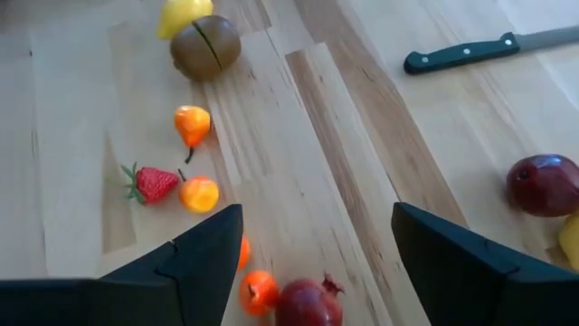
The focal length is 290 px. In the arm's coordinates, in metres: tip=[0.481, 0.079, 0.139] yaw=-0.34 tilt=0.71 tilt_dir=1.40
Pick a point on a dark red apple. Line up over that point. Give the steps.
Dark red apple: at (544, 175)
Going straight down, the gripper lands at: (333, 242)
Error right in the image ≈ 0.154 m
Error up in the image ≈ 0.042 m
Image right, in the arm's axes = (cos(yaw), sin(yaw)) = (cos(-0.34), sin(-0.34)) = (0.943, -0.333)
Image up, in the arm's axes = (-sin(yaw), cos(yaw)) = (0.333, 0.943)
Move = error right × image right + error up × image up = 0.154 × (0.943, -0.333) + 0.042 × (0.333, 0.943) = (0.159, -0.012) m
New position = tip + move = (0.481, 0.079) + (0.159, -0.012) = (0.640, 0.067) m
Length of the move = √(0.159² + (-0.012)²) = 0.159 m
Lined up before moving (within 0.02 m)? 0.159 ≥ 0.02, so no
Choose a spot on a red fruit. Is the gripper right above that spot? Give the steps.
Red fruit: at (308, 307)
Going straight down, the gripper lands at: (333, 242)
Error right in the image ≈ -0.017 m
Error up in the image ≈ -0.045 m
Image right, in the arm's axes = (cos(yaw), sin(yaw)) = (cos(-0.34), sin(-0.34)) = (0.943, -0.333)
Image up, in the arm's axes = (-sin(yaw), cos(yaw)) = (0.333, 0.943)
Move = error right × image right + error up × image up = -0.017 × (0.943, -0.333) + (-0.045) × (0.333, 0.943) = (-0.031, -0.037) m
New position = tip + move = (0.481, 0.079) + (-0.031, -0.037) = (0.450, 0.042) m
Length of the move = √((-0.031)² + (-0.037)²) = 0.048 m
Lined up (within 0.02 m)? 0.048 ≥ 0.02, so no
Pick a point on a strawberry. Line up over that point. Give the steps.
Strawberry: at (154, 182)
Going straight down, the gripper lands at: (333, 242)
Error right in the image ≈ -0.146 m
Error up in the image ≈ 0.047 m
Image right, in the arm's axes = (cos(yaw), sin(yaw)) = (cos(-0.34), sin(-0.34)) = (0.943, -0.333)
Image up, in the arm's axes = (-sin(yaw), cos(yaw)) = (0.333, 0.943)
Move = error right × image right + error up × image up = -0.146 × (0.943, -0.333) + 0.047 × (0.333, 0.943) = (-0.122, 0.093) m
New position = tip + move = (0.481, 0.079) + (-0.122, 0.093) = (0.359, 0.172) m
Length of the move = √((-0.122)² + 0.093²) = 0.153 m
Lined up before moving (within 0.02 m)? 0.153 ≥ 0.02, so no
